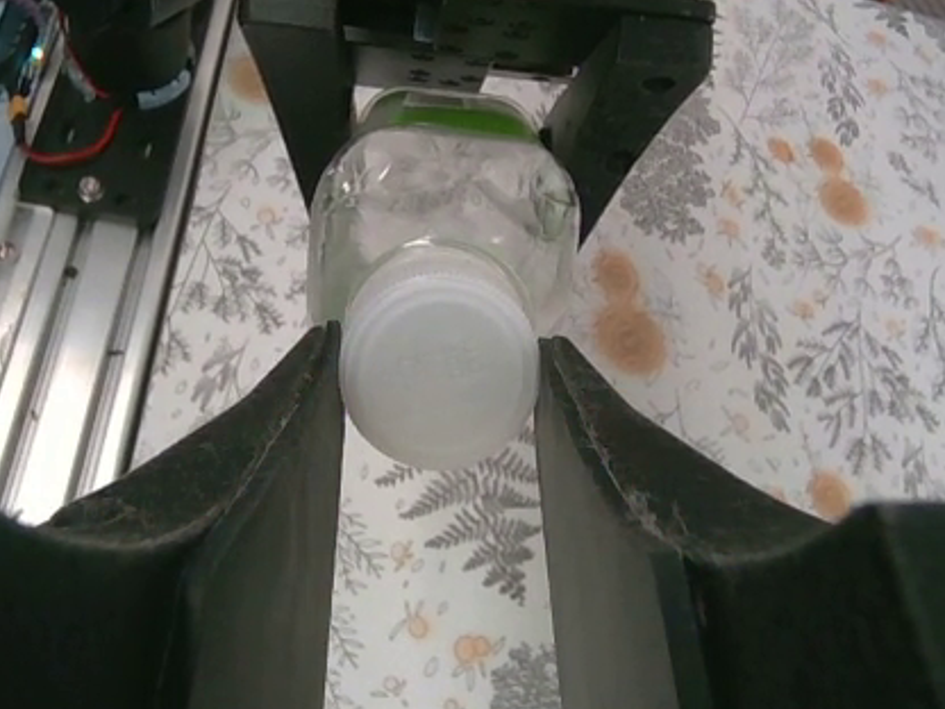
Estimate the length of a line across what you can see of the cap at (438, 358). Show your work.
Actual size ~ 3.8 cm
Opposite edges: (438, 246), (438, 469)
Apparent size = 469 - 246 = 223 px
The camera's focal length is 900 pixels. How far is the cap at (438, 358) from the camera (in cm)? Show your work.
Distance from the camera = focal length * actual size / apparent size = 900 * 3.8 / 223 = 15.3 cm
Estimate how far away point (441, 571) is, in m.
0.419
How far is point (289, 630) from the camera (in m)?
0.093
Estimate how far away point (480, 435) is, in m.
0.149
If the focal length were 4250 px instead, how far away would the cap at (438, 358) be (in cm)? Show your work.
Distance from the camera = focal length * actual size / apparent size = 4250 * 3.8 / 223 = 72.4 cm
